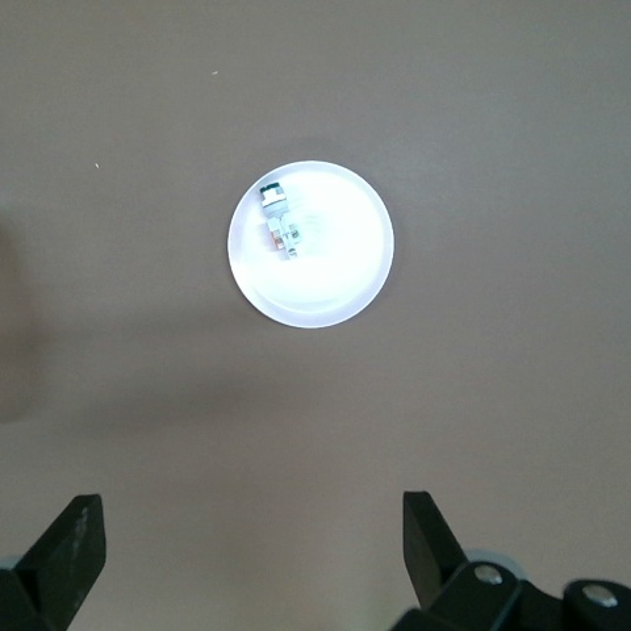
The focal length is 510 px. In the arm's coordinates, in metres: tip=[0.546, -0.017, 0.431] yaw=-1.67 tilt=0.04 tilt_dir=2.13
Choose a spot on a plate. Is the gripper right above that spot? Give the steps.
Plate: pixel (320, 288)
Where the gripper would land: (285, 317)
Offset right in the image: about 0.041 m
Offset up in the image: about 0.032 m
Image right, in the arm's axes = (cos(yaw), sin(yaw)) = (cos(-1.67), sin(-1.67)) = (-0.099, -0.995)
Image up, in the arm's axes = (-sin(yaw), cos(yaw)) = (0.995, -0.099)
Move = offset right * image right + offset up * image up = 0.041 * (-0.099, -0.995) + 0.032 * (0.995, -0.099) = (0.028, -0.044) m
New position = tip + move = (0.546, -0.017) + (0.028, -0.044) = (0.574, -0.061) m
Distance to move = sqrt(0.028^2 + (-0.044)^2) = 0.052 m
Lined up (within 0.02 m)? 0.052 >= 0.02, so no
